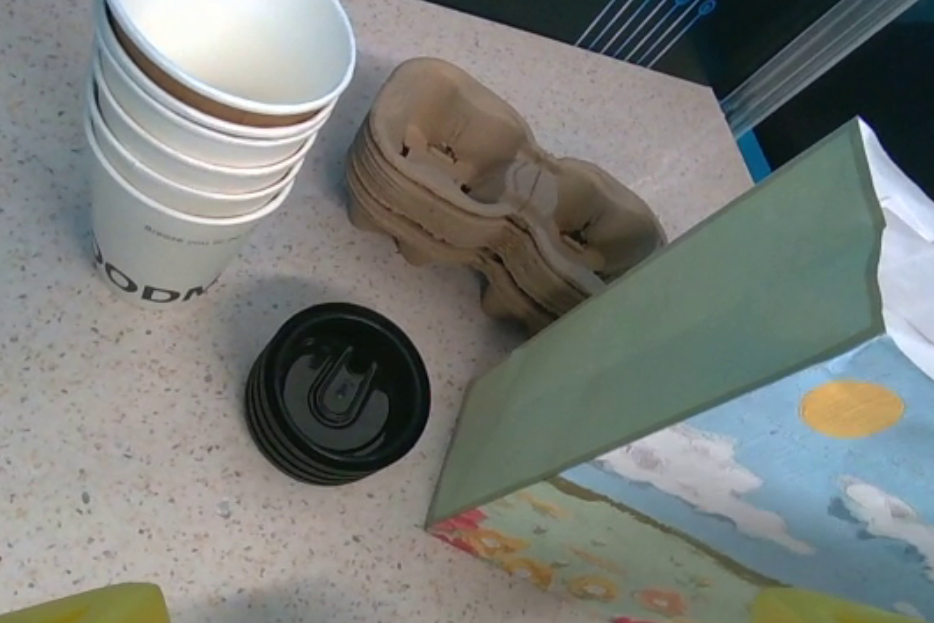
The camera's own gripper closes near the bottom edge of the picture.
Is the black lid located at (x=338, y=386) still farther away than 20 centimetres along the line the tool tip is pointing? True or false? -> True
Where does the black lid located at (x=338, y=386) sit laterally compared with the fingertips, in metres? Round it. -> Maybe 0.06 metres to the left.
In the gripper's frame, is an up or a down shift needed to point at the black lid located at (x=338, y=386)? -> Move the gripper down.
